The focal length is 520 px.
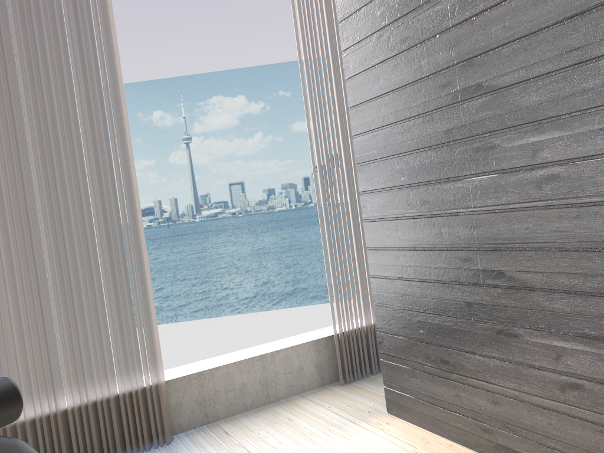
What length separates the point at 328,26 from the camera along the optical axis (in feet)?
9.39

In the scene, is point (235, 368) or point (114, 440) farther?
point (235, 368)

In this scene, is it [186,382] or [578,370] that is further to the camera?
[186,382]

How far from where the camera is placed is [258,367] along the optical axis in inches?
105

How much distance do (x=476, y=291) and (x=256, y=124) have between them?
30.4 m

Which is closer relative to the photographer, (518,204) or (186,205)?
(518,204)

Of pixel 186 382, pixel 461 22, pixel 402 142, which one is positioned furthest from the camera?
pixel 186 382

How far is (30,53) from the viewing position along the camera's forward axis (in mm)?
2137

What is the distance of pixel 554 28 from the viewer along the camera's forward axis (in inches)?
57.4

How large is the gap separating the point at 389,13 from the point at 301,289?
30040 millimetres

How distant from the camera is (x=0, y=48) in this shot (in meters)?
2.09

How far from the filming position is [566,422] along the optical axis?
159 cm

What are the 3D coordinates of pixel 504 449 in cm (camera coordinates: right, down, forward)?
(70, 77, 182)

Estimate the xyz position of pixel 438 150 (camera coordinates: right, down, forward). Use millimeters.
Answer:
(496, -277, 1899)

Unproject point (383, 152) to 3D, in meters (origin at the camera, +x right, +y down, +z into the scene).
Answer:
(0.34, -0.31, 2.17)

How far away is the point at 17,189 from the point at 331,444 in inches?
64.4

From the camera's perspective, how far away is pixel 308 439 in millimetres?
2223

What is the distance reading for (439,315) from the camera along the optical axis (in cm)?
201

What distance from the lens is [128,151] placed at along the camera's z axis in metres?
2.31

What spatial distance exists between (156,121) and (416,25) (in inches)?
1237

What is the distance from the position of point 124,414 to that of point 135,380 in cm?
15

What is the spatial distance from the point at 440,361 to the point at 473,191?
0.69 meters

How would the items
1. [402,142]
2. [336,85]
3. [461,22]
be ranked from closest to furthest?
[461,22] → [402,142] → [336,85]
